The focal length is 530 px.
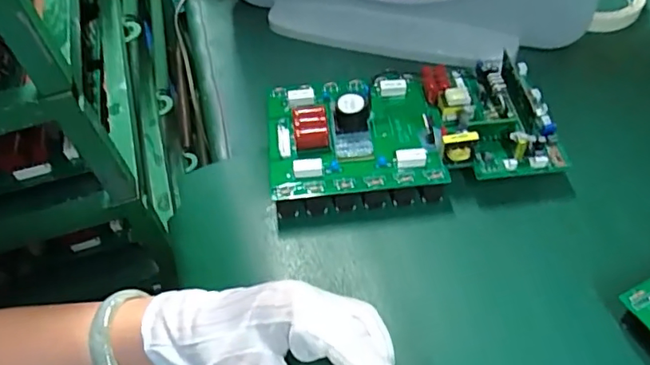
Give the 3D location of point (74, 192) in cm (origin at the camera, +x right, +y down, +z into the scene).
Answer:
(-21.0, 0.8, 44.5)

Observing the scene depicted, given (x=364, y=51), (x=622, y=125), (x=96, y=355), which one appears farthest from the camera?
(x=364, y=51)

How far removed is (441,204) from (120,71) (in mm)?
352

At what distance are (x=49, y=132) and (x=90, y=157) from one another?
0.091 metres

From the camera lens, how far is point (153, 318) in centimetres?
32.9

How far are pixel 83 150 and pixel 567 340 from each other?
36.1cm

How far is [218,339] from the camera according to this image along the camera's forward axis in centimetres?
30.1

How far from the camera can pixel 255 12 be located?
0.591 m

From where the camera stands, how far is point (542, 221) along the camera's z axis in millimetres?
397

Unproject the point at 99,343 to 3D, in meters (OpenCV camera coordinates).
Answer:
(-0.141, 0.100, 0.330)

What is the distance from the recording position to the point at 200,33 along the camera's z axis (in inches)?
21.96

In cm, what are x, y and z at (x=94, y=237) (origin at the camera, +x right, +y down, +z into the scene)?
(-22.8, 5.5, 52.6)

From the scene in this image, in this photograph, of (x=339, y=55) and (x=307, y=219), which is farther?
(x=339, y=55)

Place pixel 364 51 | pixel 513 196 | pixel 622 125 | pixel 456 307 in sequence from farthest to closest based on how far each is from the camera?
1. pixel 364 51
2. pixel 622 125
3. pixel 513 196
4. pixel 456 307

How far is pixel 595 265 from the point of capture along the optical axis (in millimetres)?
369

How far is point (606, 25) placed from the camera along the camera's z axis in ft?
1.711

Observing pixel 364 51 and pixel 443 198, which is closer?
pixel 443 198

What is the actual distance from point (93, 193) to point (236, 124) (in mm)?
137

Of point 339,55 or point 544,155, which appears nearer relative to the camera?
point 544,155

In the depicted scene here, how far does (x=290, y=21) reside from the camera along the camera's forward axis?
57.2 centimetres

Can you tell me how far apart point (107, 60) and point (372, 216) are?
343mm

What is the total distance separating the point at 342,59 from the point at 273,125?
0.457 ft

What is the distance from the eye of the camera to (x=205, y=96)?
20.22 inches
